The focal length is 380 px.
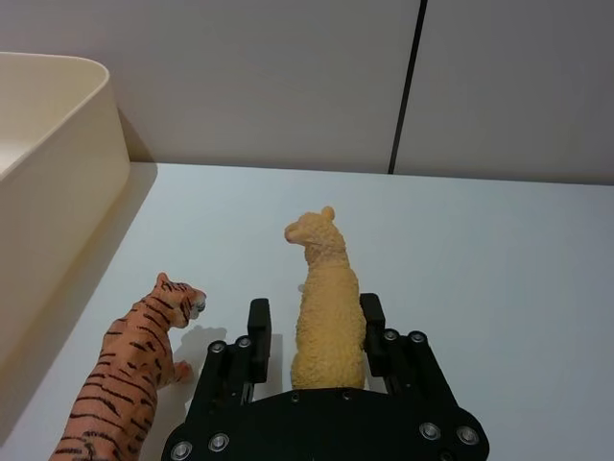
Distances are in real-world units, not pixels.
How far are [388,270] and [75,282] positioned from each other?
7.37 inches

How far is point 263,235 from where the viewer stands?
0.829 ft

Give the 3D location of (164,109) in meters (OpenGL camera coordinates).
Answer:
(-0.108, 0.092, -0.286)

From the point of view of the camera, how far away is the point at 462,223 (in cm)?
26.8

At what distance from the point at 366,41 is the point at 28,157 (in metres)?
0.200

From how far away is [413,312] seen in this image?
213 mm

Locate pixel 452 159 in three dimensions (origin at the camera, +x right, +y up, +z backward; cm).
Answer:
(11.5, 5.6, -29.7)

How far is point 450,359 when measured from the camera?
192 millimetres

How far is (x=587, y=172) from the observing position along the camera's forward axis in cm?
29.6

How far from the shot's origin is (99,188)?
23.7 cm

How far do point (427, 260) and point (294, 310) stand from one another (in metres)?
0.094

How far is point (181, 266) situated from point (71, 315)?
0.063m

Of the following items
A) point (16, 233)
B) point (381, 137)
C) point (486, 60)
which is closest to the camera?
point (16, 233)

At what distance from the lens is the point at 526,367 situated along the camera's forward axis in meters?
0.190

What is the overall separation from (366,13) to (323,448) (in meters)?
0.234

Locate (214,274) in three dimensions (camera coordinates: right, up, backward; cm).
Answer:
(-5.5, -2.6, -22.8)

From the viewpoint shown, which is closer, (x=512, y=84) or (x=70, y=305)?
(x=70, y=305)

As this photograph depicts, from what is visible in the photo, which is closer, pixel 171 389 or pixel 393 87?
pixel 171 389

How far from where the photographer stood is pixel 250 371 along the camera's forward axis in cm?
14.1

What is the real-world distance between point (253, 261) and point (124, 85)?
0.165 metres

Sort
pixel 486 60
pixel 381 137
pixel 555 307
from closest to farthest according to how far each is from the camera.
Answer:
1. pixel 555 307
2. pixel 486 60
3. pixel 381 137

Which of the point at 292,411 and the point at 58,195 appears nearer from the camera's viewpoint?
the point at 292,411

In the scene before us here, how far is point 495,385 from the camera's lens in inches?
7.19
